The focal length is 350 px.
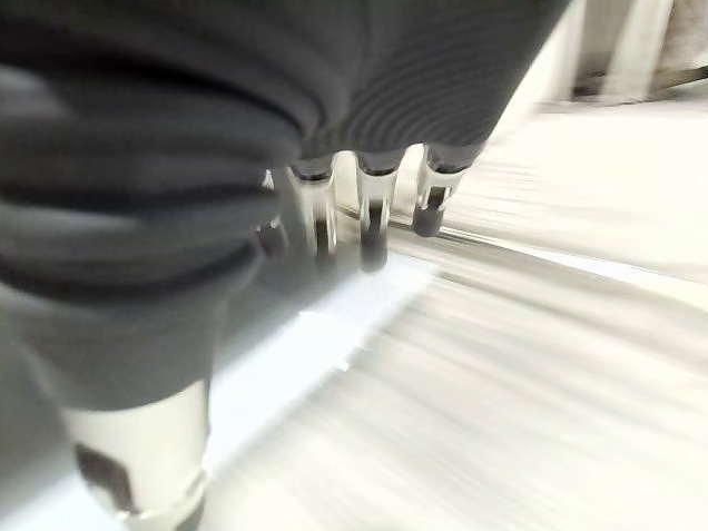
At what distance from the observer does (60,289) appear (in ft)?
0.192

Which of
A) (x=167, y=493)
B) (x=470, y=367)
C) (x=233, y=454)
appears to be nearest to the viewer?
(x=167, y=493)

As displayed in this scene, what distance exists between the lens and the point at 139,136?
0.041m

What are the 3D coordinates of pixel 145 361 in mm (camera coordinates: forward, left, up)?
(60, 37, -17)

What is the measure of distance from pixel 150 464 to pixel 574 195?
1.217 meters

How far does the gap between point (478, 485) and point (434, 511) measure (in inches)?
2.98

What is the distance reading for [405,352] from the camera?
2.316 feet

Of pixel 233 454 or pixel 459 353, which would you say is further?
pixel 459 353

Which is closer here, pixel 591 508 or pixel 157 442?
pixel 157 442

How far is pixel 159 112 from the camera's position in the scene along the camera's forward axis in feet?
0.134

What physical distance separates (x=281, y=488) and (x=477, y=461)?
31.0 cm

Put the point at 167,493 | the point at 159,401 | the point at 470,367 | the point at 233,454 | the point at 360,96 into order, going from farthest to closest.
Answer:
the point at 470,367 → the point at 233,454 → the point at 167,493 → the point at 159,401 → the point at 360,96

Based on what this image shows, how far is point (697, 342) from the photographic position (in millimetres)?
650

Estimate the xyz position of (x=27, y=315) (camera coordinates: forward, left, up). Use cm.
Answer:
(6.0, 6.0, -0.9)

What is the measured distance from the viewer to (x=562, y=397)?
0.601 meters

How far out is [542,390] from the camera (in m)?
0.616

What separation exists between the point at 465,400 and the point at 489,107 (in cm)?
63.5

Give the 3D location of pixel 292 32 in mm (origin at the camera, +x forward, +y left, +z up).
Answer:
(42, 7, 27)

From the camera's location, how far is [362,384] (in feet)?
2.160

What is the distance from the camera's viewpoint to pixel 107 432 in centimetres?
8.8

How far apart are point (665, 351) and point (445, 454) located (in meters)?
0.454

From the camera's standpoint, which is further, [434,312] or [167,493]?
[434,312]

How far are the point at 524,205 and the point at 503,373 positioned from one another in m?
0.593
